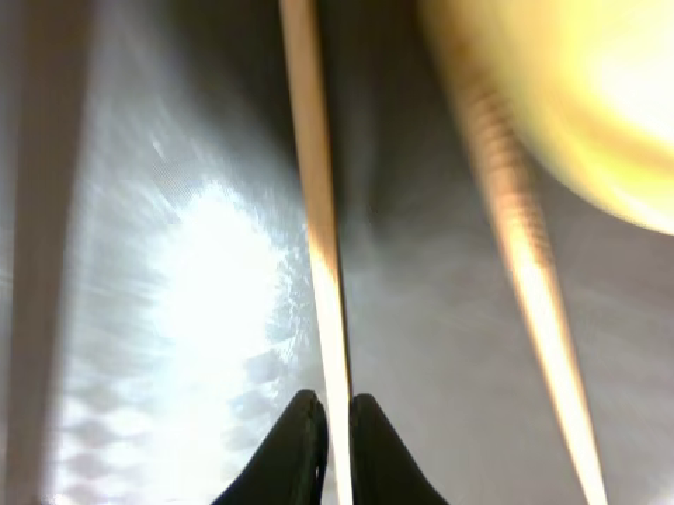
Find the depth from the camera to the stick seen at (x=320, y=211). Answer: 11.4 cm
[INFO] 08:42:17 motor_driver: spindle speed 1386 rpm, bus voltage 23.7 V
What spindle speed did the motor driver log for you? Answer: The logged spindle speed was 1386 rpm.
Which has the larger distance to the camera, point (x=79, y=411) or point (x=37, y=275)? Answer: point (x=79, y=411)
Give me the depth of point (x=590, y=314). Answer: 14.2 cm
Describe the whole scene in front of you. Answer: Your two dark fingertips are at the bottom edge, around the end of a thin stick that lies on a grey, shiny surface. Another light-coloured stick lies to the right, partly under a blurry, shiny yellow object in the upper corner. A blurry dark bar runs down the left side, and bright light reflects off the surface.
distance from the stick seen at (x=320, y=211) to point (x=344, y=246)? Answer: 1.2 cm
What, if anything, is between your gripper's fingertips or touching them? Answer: A thin, pale stick
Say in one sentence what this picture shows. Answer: It shows a close-up of dark gripper fingertips at a thin, pale stick on a shiny grey surface, with another stick and a blurry yellow object to the right.
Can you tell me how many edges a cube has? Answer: A cube has twelve edges.
